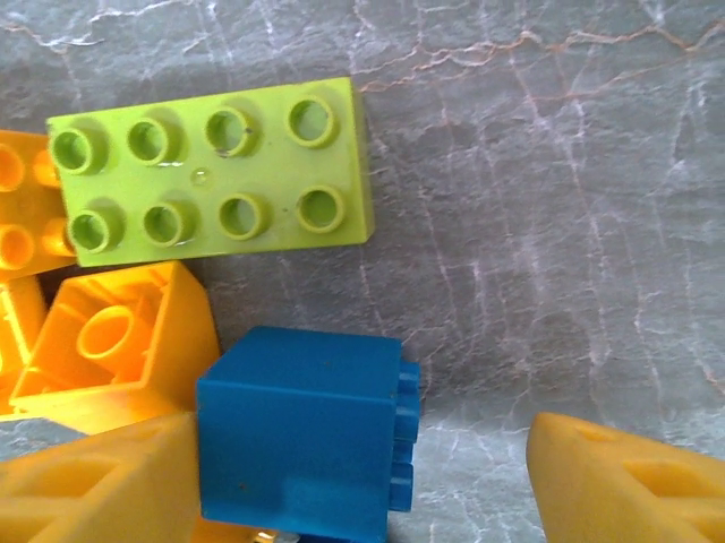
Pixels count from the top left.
<question>In the picture from the camera on the wrist, what's the up/down difference between the small orange-yellow plastic brick at <34, 243> and the gripper's direction line in millimetres? Return JSON. Use signs: + is down.</question>
<answer>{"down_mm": -36}</answer>
<question>Report fingertip-to-lime green brick at <255, 170> range. Use millimetres. Return JSON.</question>
<answer>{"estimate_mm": 59}</answer>
<question>What left-right and up-down translation of the end effector aligns it with the blue lego at <310, 413>, leaving depth alone in millimetres? Return JSON. Count right and down as positive.</question>
<answer>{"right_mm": -11, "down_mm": -10}</answer>
<question>How far in front of the end effector tip, along its axis, is the small orange-yellow plastic brick at <34, 243> in millimetres? Return JSON.</question>
<answer>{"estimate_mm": 18}</answer>
<question>Do we move right or left to line up with the small orange-yellow plastic brick at <34, 243>? Return JSON.</question>
<answer>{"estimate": "left"}</answer>
